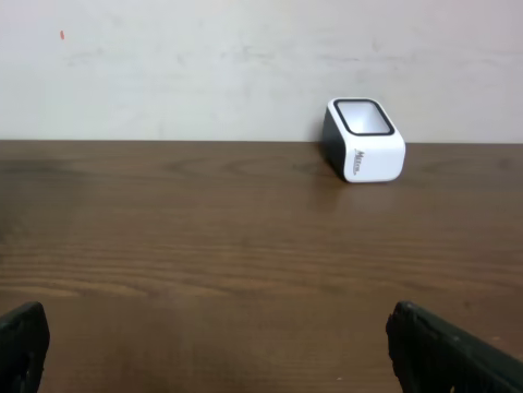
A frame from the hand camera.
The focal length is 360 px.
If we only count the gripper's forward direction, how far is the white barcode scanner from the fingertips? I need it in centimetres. 38.5
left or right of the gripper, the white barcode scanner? right
